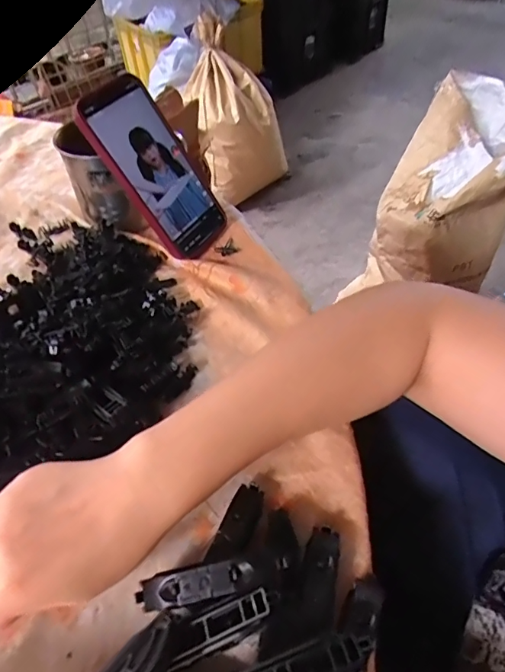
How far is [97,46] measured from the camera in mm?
1784

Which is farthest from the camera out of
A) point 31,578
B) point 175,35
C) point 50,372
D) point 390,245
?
point 175,35

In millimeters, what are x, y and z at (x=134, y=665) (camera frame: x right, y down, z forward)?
(-56, 155, 218)

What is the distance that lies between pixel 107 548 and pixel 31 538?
0.119 ft

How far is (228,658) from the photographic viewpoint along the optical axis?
9.67 inches

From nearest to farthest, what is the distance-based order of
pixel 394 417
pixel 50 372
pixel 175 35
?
pixel 50 372
pixel 394 417
pixel 175 35

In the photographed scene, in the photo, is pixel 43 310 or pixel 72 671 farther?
pixel 43 310

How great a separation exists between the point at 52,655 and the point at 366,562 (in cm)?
18.0

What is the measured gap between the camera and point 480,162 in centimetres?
82.9

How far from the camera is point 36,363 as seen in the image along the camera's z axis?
0.321 meters

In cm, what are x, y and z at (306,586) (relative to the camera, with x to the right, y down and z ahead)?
(2.9, 13.7, 25.3)

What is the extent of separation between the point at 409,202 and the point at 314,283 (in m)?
0.452

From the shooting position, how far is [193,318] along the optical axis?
399 mm

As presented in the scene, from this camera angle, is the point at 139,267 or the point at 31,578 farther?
the point at 139,267

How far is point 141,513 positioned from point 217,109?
1.242 metres

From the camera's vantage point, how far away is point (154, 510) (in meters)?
0.239

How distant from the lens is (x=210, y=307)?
1.315ft

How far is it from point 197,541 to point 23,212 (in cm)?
38.8

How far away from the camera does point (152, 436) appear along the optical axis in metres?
0.253

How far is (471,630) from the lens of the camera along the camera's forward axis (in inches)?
13.94

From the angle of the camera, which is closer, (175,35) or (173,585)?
(173,585)

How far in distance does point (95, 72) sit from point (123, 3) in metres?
0.554

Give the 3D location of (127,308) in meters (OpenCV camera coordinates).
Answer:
(-0.102, -0.023, 0.378)
